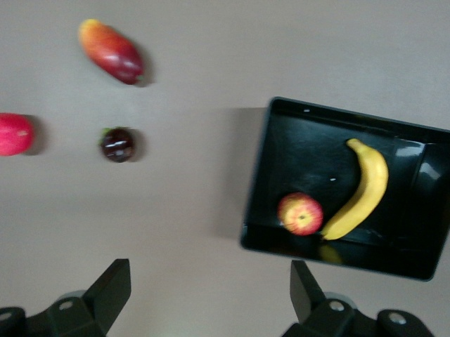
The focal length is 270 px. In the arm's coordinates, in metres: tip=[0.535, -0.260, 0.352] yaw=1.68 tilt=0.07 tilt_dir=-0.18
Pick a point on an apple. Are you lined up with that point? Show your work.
Apple: at (300, 213)
Where the gripper would land: (225, 175)
Offset right in the picture ≈ 0.127 m
Offset up in the picture ≈ -0.055 m
Picture right, in the arm's axes = (cos(yaw), sin(yaw)) = (cos(1.68), sin(1.68)) = (-0.109, 0.994)
Picture up, in the arm's axes = (-sin(yaw), cos(yaw)) = (-0.994, -0.109)
Move = offset right × picture right + offset up × picture up = 0.127 × (-0.109, 0.994) + (-0.055) × (-0.994, -0.109) = (0.041, 0.132) m
New position = tip + move = (0.535, -0.260) + (0.041, 0.132) = (0.576, -0.128) m
Length of the move = √(0.041² + 0.132²) = 0.138 m
Lined up (within 0.02 m)? 0.138 ≥ 0.02, so no
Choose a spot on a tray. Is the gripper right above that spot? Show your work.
Tray: at (305, 157)
Where the gripper would land: (225, 175)
Offset right in the picture ≈ 0.149 m
Offset up in the picture ≈ 0.033 m
Picture right, in the arm's axes = (cos(yaw), sin(yaw)) = (cos(1.68), sin(1.68)) = (-0.109, 0.994)
Picture up, in the arm's axes = (-sin(yaw), cos(yaw)) = (-0.994, -0.109)
Move = offset right × picture right + offset up × picture up = 0.149 × (-0.109, 0.994) + 0.033 × (-0.994, -0.109) = (-0.049, 0.145) m
New position = tip + move = (0.535, -0.260) + (-0.049, 0.145) = (0.486, -0.115) m
Length of the move = √((-0.049)² + 0.145²) = 0.153 m
Lined up (within 0.02 m)? 0.153 ≥ 0.02, so no
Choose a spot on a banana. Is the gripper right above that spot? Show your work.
Banana: at (370, 189)
Where the gripper would land: (225, 175)
Offset right in the picture ≈ 0.255 m
Offset up in the picture ≈ -0.022 m
Picture right, in the arm's axes = (cos(yaw), sin(yaw)) = (cos(1.68), sin(1.68)) = (-0.109, 0.994)
Picture up, in the arm's axes = (-sin(yaw), cos(yaw)) = (-0.994, -0.109)
Move = offset right × picture right + offset up × picture up = 0.255 × (-0.109, 0.994) + (-0.022) × (-0.994, -0.109) = (-0.006, 0.256) m
New position = tip + move = (0.535, -0.260) + (-0.006, 0.256) = (0.529, -0.004) m
Length of the move = √((-0.006)² + 0.256²) = 0.256 m
Lined up (within 0.02 m)? 0.256 ≥ 0.02, so no
